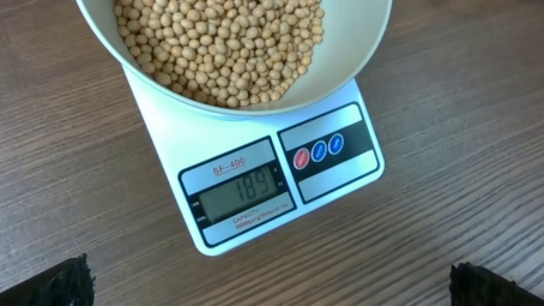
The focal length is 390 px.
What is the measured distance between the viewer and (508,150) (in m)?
0.342

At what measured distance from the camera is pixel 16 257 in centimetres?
24.7

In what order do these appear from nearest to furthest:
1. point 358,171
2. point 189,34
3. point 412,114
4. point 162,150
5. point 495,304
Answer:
point 495,304 < point 189,34 < point 162,150 < point 358,171 < point 412,114

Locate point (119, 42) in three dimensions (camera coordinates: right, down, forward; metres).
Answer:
(-0.080, -0.057, 0.203)

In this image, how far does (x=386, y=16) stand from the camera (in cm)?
20.7

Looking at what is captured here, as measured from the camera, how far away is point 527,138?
0.348 meters

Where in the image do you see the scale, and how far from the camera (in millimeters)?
(258, 198), 270 millimeters

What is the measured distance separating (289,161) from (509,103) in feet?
0.735

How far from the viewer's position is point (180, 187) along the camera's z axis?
25.6 cm

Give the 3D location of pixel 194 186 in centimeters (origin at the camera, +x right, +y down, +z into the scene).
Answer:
(-5.1, 2.2, 25.8)

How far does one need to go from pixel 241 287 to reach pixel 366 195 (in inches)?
4.62

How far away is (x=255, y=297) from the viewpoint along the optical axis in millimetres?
279

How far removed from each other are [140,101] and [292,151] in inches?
4.23

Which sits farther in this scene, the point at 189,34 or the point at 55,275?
the point at 189,34

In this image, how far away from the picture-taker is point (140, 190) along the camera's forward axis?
0.268 m

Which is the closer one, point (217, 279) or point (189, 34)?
point (189, 34)

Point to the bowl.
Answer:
[367,0]

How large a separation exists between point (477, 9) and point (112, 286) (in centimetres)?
38.0

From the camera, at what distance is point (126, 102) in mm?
272
